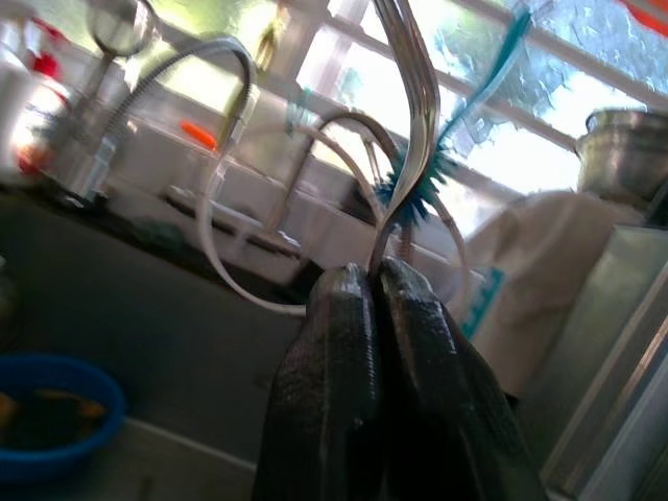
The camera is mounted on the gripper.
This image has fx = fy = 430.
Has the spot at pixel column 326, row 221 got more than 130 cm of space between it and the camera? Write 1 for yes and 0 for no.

0

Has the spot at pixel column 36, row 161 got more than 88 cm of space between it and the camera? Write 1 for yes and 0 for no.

0

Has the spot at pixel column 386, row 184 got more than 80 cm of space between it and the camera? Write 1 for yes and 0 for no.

0

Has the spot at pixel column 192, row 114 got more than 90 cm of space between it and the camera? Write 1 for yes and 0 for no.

0

